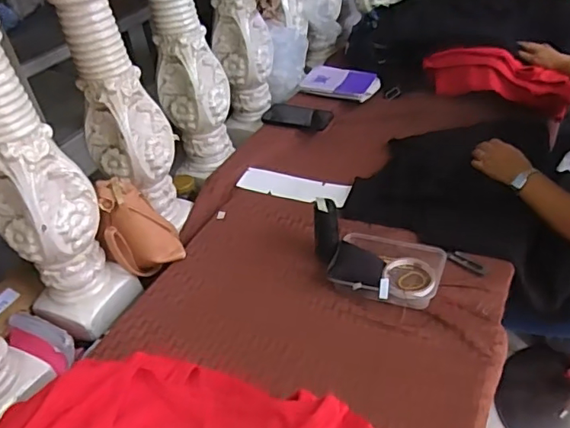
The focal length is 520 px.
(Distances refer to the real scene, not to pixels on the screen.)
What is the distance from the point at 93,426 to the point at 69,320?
1.074 feet

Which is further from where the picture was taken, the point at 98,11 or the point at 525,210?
the point at 525,210

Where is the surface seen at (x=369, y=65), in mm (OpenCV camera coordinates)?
(217, -383, 1339)

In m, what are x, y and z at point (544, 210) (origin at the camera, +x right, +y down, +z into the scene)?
(0.455, -0.007, 0.892)

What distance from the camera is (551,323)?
940mm

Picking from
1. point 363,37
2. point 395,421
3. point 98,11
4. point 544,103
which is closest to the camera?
point 395,421

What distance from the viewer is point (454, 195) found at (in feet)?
3.216

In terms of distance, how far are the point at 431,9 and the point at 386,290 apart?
96.0 cm

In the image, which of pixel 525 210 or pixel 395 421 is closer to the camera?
pixel 395 421

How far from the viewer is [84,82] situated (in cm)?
84.4

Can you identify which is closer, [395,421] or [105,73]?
[395,421]

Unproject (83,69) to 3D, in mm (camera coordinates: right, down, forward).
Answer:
(-309, -221, 823)

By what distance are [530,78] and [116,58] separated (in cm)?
91.4

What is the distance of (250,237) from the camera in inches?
37.21

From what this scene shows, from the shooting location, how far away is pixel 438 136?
1156mm

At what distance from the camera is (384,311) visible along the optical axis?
78.2 centimetres

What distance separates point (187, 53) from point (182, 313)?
1.578 ft

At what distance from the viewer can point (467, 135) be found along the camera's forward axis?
1.177 metres

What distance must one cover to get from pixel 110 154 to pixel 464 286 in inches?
24.78

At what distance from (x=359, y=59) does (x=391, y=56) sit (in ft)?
0.274

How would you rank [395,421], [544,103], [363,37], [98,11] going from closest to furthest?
[395,421] < [98,11] < [544,103] < [363,37]

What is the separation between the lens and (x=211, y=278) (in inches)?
34.61

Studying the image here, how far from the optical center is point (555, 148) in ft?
4.103
